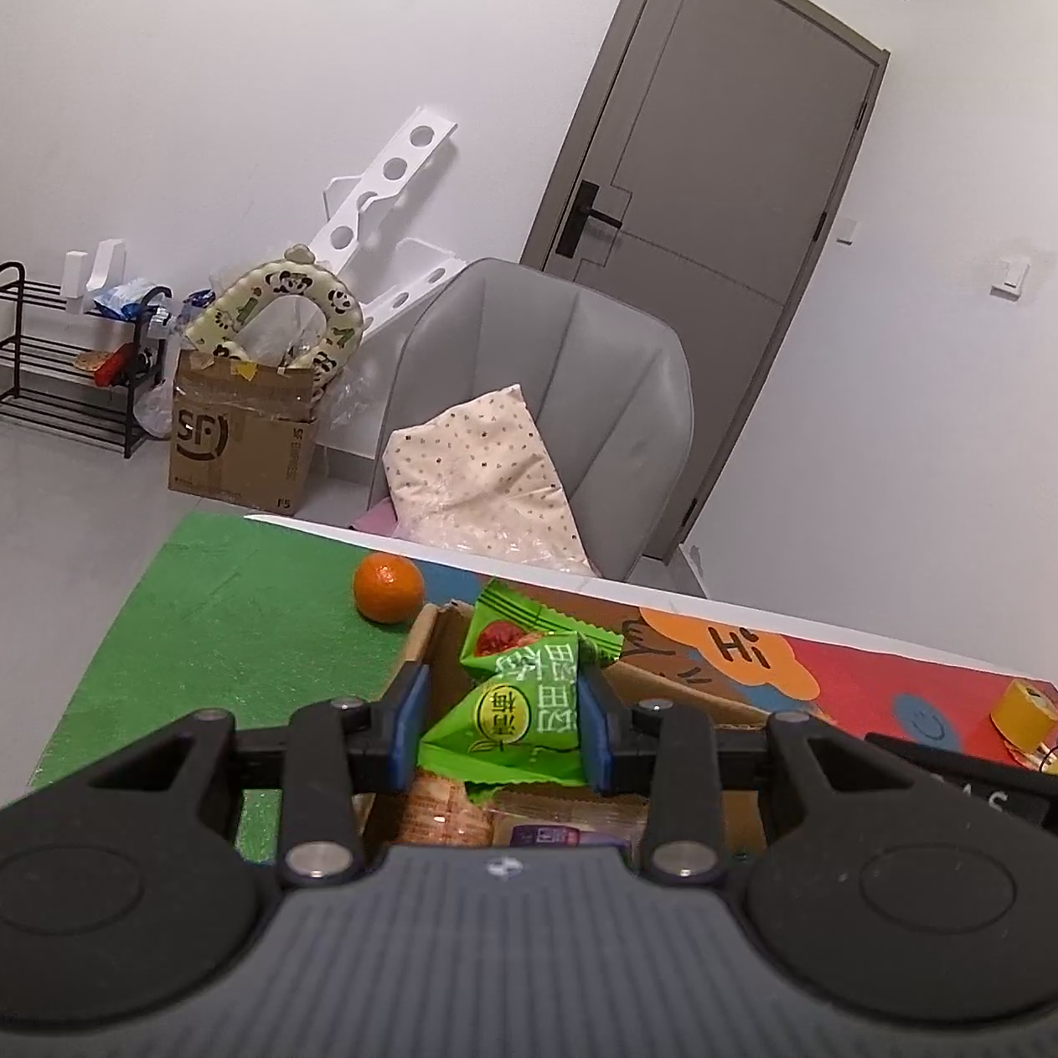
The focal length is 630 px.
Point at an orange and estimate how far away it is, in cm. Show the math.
Position in the image: (388, 588)
Endpoints: (388, 554), (388, 626)
Span in the image = 626 - 554 = 72 px
Real span: about 4.3 cm
Depth = focal length * real span / span in the image = 630 * 4.3 / 72 = 37.6 cm
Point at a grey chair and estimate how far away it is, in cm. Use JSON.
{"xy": [551, 389], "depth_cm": 99.4}
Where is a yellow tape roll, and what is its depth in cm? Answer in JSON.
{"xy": [1029, 711], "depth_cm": 46.9}
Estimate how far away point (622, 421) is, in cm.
97.4
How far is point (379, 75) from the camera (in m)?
1.362
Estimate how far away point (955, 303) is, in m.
1.111
